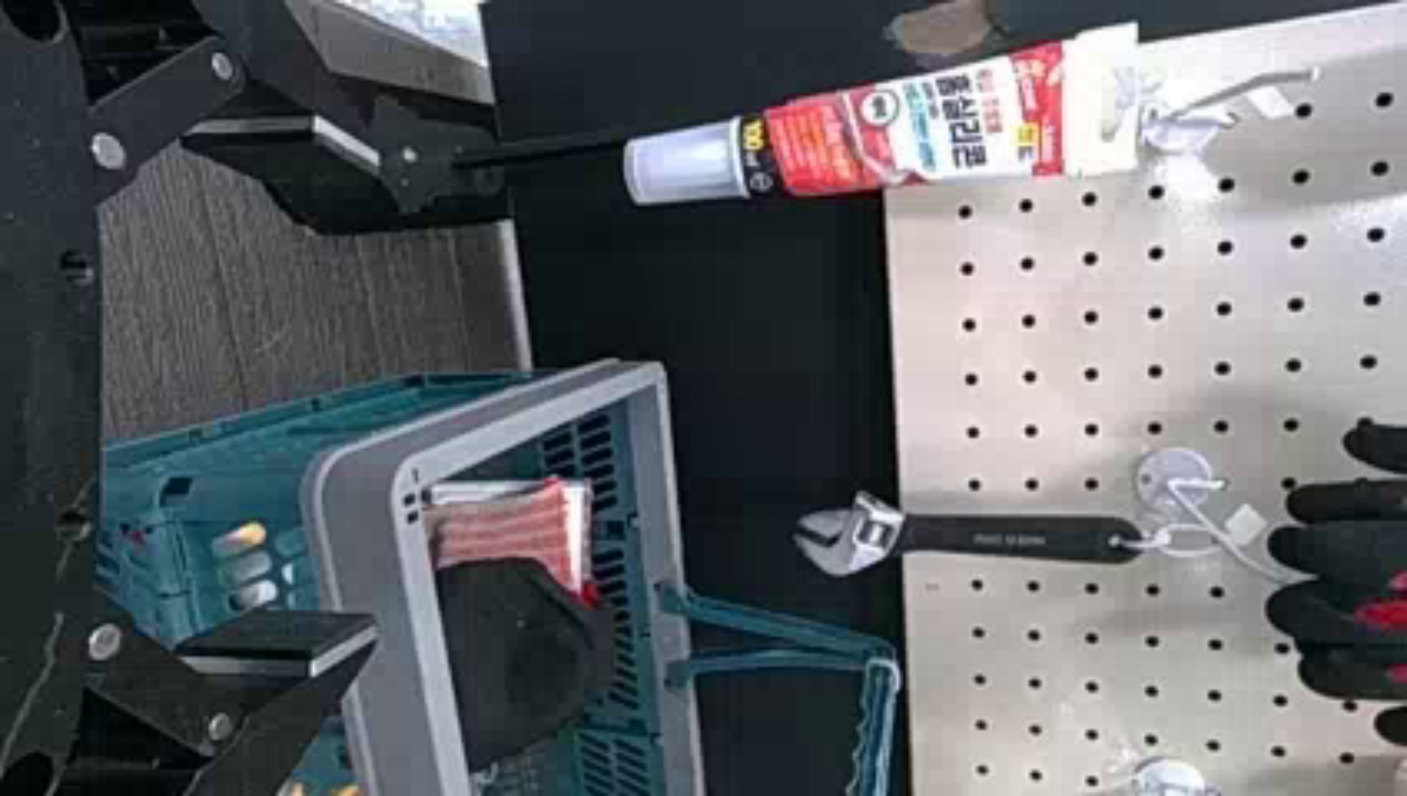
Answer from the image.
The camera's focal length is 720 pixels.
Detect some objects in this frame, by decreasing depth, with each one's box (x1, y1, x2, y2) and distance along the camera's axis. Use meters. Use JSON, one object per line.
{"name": "red striped package", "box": [425, 478, 591, 597], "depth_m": 0.355}
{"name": "white pegboard", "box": [886, 7, 1407, 796], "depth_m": 0.341}
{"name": "adjustable wrench", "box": [796, 494, 1142, 577], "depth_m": 0.336}
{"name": "silicone sealant tube", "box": [624, 23, 1142, 206], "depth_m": 0.274}
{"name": "black glove", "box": [1268, 421, 1407, 746], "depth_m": 0.244}
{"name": "teal plastic basket", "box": [96, 375, 664, 796], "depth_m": 0.209}

